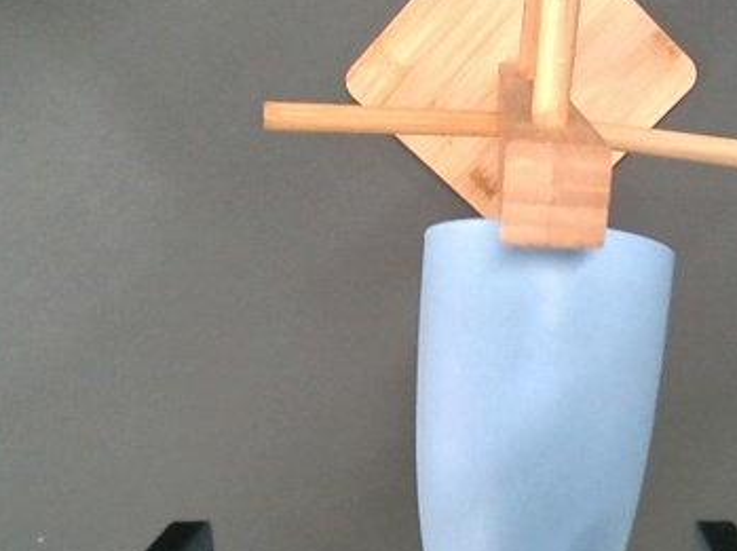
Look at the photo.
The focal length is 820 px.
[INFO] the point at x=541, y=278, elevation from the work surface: 33.2 centimeters
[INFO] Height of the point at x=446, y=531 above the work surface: 33.0 centimeters
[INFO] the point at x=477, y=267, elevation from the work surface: 32.5 centimeters
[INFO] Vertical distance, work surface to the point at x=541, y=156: 34.6 centimeters
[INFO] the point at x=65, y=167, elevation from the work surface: 0.0 centimeters
